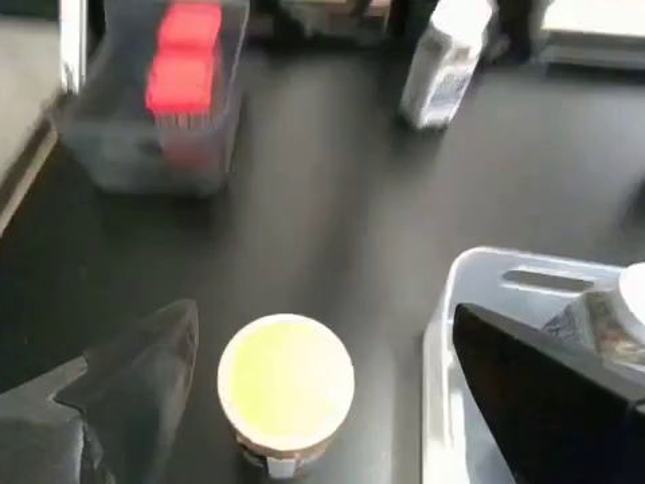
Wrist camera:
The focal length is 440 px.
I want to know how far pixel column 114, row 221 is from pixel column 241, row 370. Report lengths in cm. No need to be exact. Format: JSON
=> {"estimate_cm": 23}
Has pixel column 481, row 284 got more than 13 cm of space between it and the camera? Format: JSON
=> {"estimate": true}
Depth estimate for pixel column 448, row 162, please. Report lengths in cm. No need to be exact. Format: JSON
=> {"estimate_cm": 43}
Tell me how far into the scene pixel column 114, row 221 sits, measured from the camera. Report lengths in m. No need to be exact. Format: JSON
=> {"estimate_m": 0.35}
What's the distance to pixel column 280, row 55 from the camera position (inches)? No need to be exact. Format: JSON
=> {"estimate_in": 20}
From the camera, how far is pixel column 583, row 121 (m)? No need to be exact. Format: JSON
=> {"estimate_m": 0.48}
